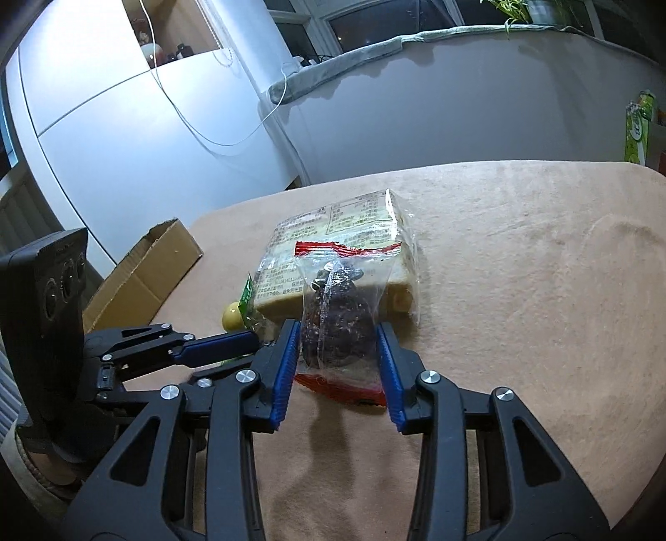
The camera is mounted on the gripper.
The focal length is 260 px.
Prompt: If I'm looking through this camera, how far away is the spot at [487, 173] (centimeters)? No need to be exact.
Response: It's 22 centimeters away.

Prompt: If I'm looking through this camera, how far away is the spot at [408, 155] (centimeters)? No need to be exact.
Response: It's 66 centimeters away.

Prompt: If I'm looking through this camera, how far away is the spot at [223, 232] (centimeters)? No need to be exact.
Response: It's 37 centimeters away.

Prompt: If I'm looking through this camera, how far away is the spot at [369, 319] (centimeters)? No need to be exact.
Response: It's 11 centimeters away.

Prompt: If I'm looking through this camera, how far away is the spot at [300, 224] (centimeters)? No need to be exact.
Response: It's 20 centimeters away.

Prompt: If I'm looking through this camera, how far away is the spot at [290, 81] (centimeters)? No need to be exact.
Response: It's 60 centimeters away.

